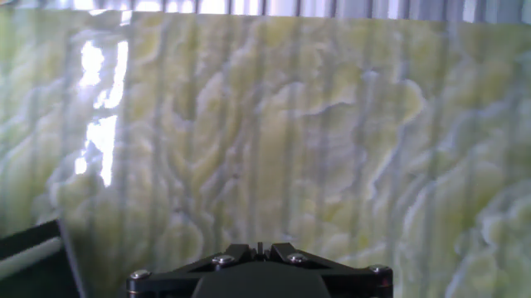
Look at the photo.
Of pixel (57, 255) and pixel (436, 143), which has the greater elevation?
pixel (57, 255)

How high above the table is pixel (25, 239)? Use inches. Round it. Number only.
4

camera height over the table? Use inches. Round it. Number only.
17

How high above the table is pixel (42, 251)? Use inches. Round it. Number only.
4

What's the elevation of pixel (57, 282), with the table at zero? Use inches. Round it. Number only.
3

